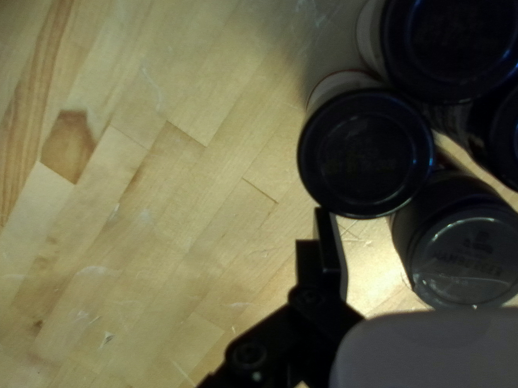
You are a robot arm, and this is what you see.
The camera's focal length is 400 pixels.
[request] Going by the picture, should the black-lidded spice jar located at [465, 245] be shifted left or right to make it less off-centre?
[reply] Left.
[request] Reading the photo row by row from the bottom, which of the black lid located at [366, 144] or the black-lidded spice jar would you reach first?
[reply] The black-lidded spice jar.
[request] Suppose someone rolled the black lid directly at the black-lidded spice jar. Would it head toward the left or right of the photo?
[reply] Right.
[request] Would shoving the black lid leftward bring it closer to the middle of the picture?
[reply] Yes.
